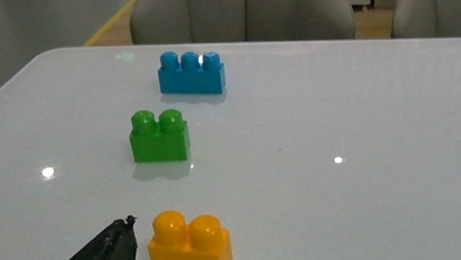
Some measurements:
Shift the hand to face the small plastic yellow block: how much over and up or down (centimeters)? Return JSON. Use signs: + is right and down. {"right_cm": -7.0, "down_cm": 22.1}
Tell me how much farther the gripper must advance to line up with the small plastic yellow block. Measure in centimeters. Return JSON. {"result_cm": 19.8}
